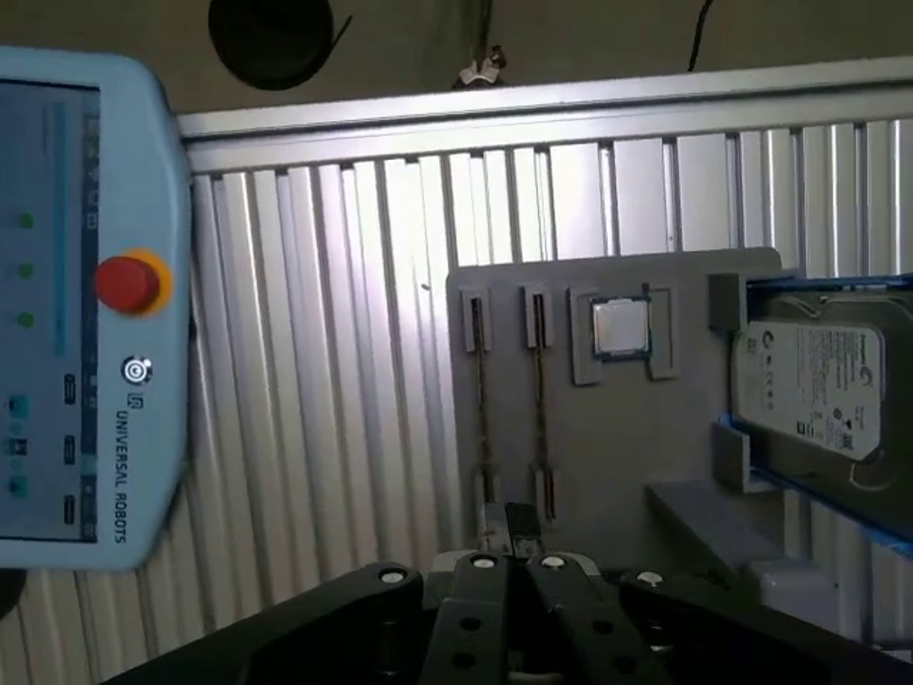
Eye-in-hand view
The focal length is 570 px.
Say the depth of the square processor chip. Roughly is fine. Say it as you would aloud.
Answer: Thirteen inches.
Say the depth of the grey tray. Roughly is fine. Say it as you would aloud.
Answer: Fourteen inches.
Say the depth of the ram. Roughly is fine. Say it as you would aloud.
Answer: Fourteen inches.
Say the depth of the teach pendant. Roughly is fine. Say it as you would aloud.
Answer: Twelve inches.
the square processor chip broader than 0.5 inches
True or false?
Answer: True.
